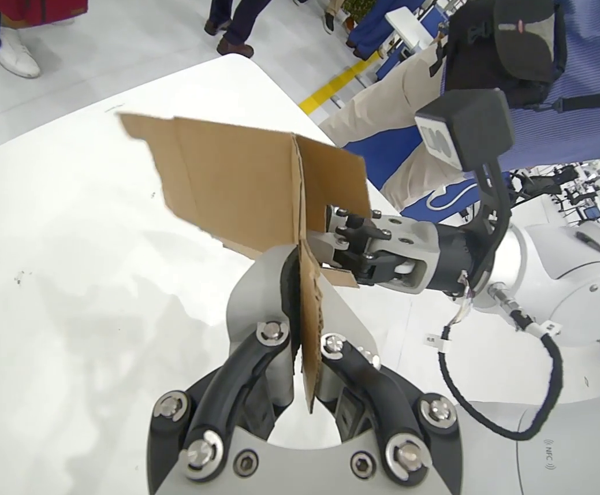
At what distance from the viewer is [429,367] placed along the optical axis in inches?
21.87

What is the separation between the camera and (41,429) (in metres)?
0.219

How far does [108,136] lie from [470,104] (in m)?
0.427

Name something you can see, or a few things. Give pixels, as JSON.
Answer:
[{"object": "carton", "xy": [231, 183]}]

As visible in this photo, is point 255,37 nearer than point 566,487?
No

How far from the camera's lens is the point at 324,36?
277.6cm

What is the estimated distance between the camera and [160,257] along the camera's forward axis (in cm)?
34.8

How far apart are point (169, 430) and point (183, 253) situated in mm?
329

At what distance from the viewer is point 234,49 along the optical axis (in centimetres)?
174.8

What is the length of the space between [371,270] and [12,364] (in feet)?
1.082

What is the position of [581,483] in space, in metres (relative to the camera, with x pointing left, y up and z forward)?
(-0.335, -0.276, 0.262)

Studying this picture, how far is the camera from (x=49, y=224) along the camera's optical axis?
295 mm

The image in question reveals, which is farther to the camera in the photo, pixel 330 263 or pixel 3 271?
pixel 3 271

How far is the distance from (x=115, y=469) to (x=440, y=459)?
0.318 m

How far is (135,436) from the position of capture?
25.4 cm

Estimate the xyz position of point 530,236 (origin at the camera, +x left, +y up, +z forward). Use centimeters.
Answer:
(-18.9, 1.0, 21.8)

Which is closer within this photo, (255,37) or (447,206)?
(447,206)

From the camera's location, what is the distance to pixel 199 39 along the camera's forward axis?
169.7cm
